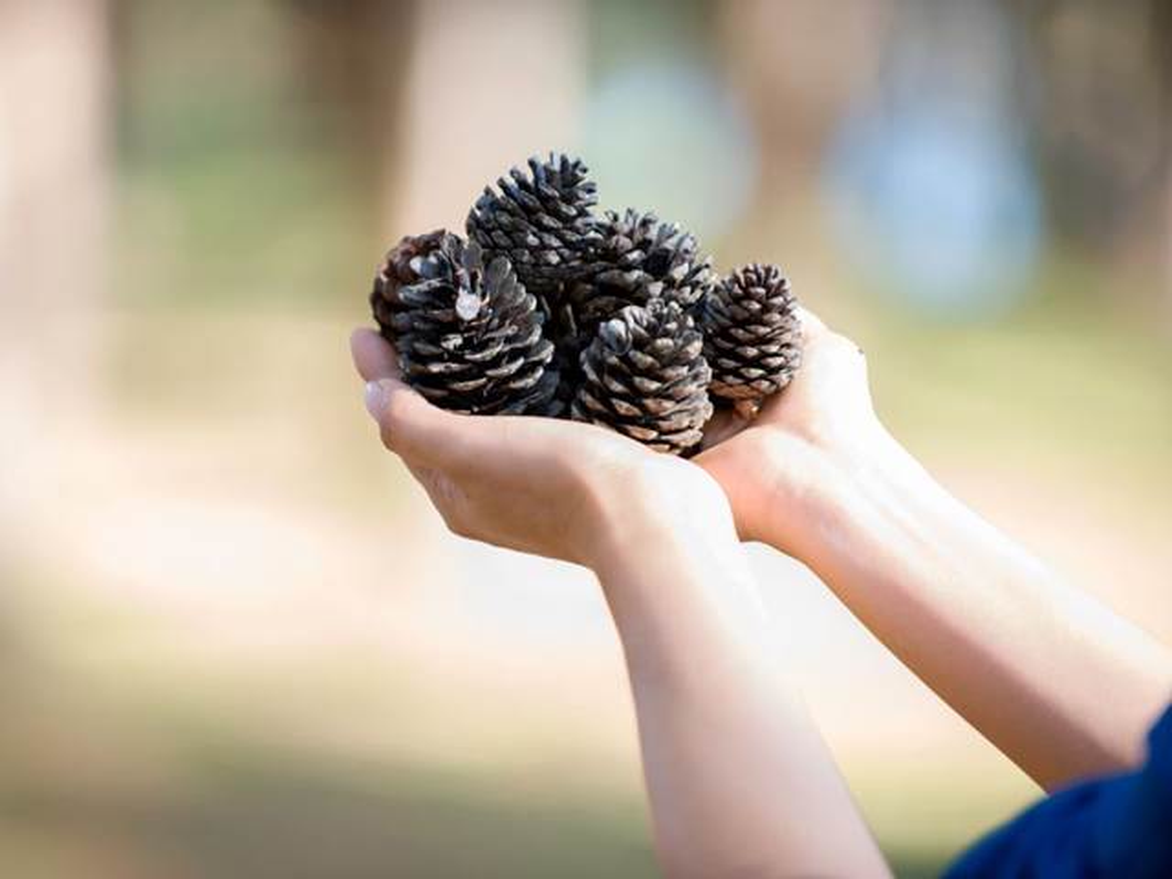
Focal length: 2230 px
Measured across, the pine cone near (462,326) comes to 53mm.
The distance from the camera to the pine cone near (462,326) is 781mm.
Based on the photo, the length of the pine cone near (462,326) is estimated at 77mm.
